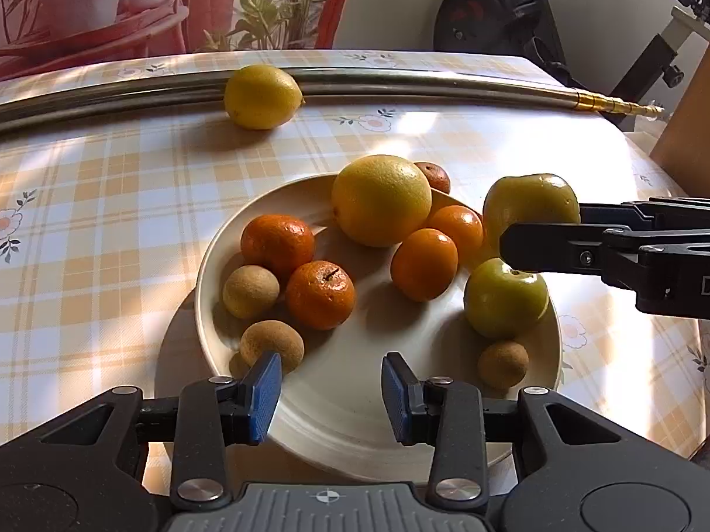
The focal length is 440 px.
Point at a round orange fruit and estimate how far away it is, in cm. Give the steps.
Position in the image: (276, 243)
Edge pixels: (245, 227), (311, 259)
Apparent size = sqrt((311 - 245)^2 + (259 - 227)^2) = 73 px
True size ≈ 3.9 cm
Distance = focal length * true size / apparent size = 440 * 3.9 / 73 = 23.5 cm
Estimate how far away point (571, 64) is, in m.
1.162
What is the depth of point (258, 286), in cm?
21.0
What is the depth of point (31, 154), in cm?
29.5
